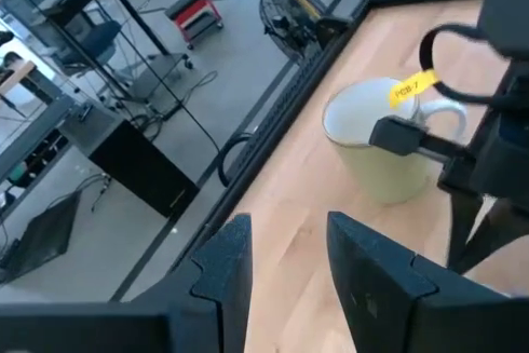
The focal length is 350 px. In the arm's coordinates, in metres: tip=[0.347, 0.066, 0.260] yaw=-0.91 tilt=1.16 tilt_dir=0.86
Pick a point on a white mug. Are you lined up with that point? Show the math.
White mug: pixel (392, 175)
Going straight down, the gripper lands: below the picture
Offset right in the picture ≈ 0.044 m
Offset up in the picture ≈ 0.171 m
Picture right, in the arm's axes = (cos(yaw), sin(yaw)) = (cos(-0.91), sin(-0.91)) = (0.614, -0.790)
Picture up, in the arm's axes = (-sin(yaw), cos(yaw)) = (0.790, 0.614)
Move = offset right · picture right + offset up · picture up = 0.044 · (0.614, -0.790) + 0.171 · (0.790, 0.614) = (0.162, 0.070) m
Target = tip + move = (0.347, 0.066) + (0.162, 0.070) = (0.509, 0.136) m
Distance to move = √(0.162² + 0.070²) = 0.176 m
Lined up (within 0.02 m)? 0.176 ≥ 0.02, so no
